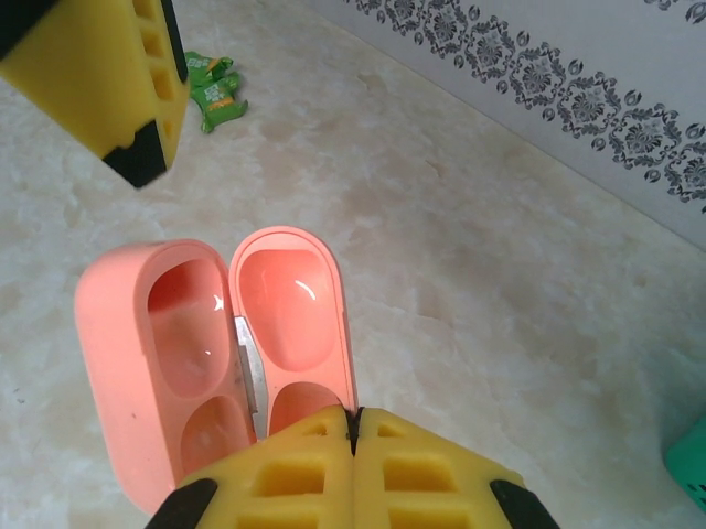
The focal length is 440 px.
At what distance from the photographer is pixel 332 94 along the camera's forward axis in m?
0.515

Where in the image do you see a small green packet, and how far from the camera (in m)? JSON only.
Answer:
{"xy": [215, 94], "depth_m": 0.469}

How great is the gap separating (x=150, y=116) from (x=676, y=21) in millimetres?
414

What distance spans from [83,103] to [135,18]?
0.093 ft

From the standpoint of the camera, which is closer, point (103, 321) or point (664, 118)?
point (103, 321)

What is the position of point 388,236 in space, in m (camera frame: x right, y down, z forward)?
(0.034, -0.031, 0.415)

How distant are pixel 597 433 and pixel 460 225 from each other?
213 mm

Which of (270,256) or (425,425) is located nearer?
(270,256)

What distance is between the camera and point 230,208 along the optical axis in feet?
1.369

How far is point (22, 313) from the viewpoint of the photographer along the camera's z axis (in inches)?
13.66

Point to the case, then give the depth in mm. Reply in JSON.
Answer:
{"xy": [210, 353], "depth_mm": 85}

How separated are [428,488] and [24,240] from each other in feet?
1.441

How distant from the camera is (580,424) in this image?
0.336 meters

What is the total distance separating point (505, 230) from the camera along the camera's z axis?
429 mm

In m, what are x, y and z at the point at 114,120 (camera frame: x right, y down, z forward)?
(-0.072, -0.045, 0.130)

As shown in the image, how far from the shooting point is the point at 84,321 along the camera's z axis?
0.078 meters

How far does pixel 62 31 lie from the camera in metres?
0.111

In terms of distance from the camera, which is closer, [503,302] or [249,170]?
[503,302]

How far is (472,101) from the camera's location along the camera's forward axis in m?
0.517
